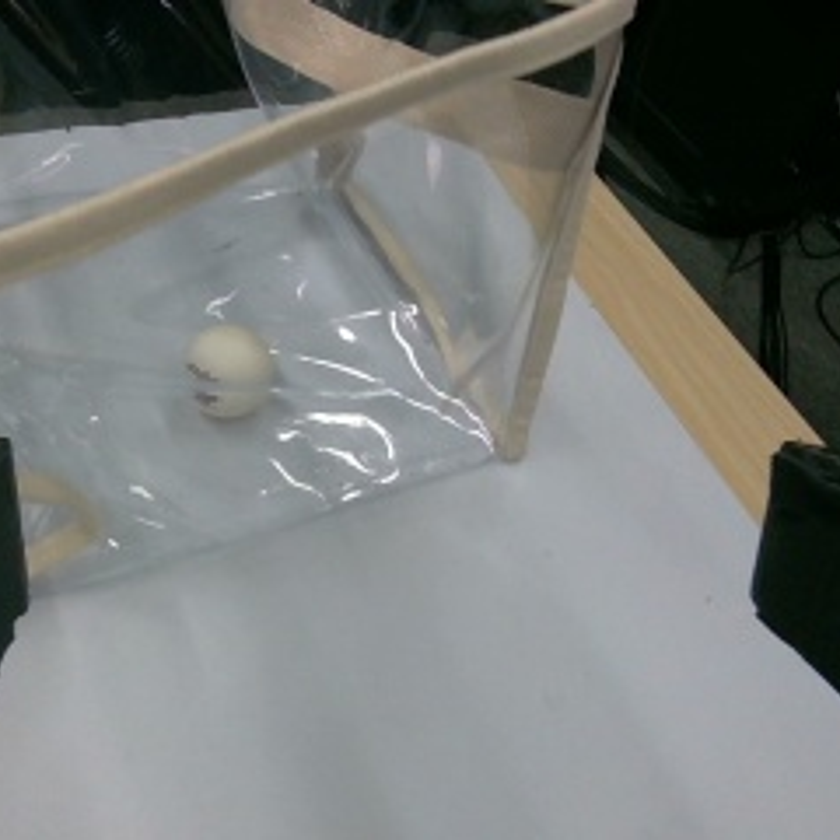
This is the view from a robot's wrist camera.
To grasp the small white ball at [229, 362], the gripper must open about 1.5in.
